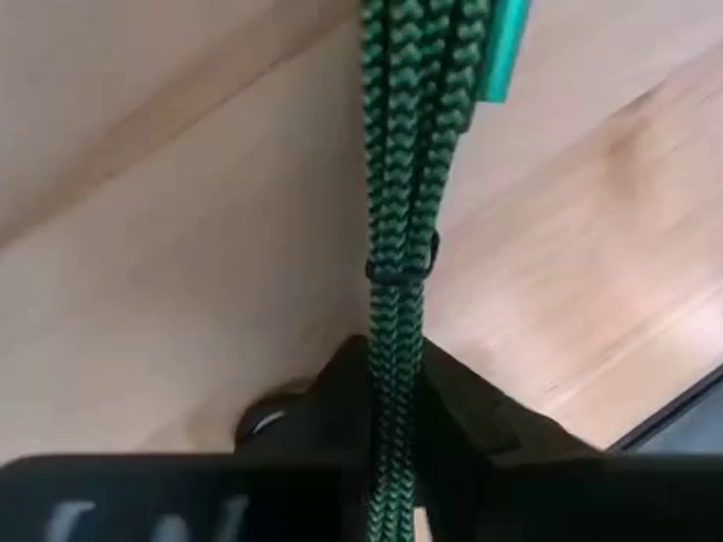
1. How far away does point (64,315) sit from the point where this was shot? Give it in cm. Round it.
8cm from the camera.
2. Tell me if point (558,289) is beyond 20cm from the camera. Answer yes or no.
no
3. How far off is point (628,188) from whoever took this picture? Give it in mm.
The camera is 126mm from point (628,188).
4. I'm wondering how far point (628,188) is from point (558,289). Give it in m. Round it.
Around 0.03m, point to point.
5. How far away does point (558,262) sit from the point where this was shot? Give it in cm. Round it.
Somewhere near 13cm.
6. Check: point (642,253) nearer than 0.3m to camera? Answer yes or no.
yes
